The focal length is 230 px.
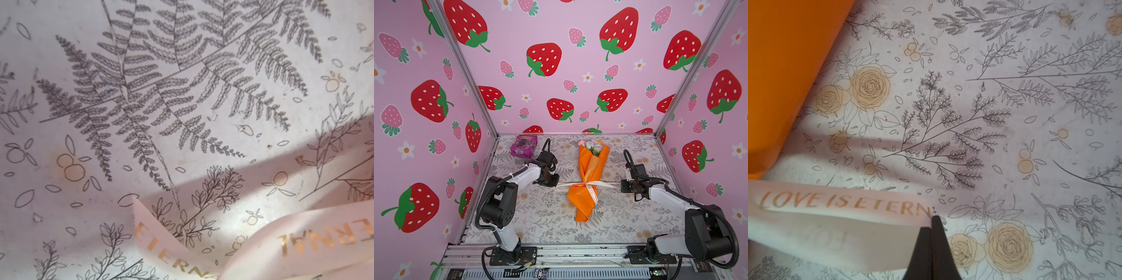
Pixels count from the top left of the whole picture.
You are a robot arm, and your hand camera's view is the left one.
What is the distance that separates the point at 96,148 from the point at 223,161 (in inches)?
2.46

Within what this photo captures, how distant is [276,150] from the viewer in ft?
0.40

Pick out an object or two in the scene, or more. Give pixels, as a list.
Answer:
- cream ribbon (341, 240)

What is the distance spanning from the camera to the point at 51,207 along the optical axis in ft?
0.38

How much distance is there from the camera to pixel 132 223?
119 millimetres

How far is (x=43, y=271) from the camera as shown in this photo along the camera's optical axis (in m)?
0.12

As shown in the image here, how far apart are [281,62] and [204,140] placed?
55 millimetres

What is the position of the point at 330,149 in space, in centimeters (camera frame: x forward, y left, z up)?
(12.5, -8.4, -0.5)

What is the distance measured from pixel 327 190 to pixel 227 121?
7.4cm

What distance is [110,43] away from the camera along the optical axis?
112 millimetres

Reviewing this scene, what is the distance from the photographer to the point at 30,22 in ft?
0.36

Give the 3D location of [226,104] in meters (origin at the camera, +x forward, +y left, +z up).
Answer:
(0.118, -0.020, 0.016)

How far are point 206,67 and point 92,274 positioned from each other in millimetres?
114

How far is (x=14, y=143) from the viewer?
11.2cm

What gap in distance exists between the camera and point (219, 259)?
0.411ft
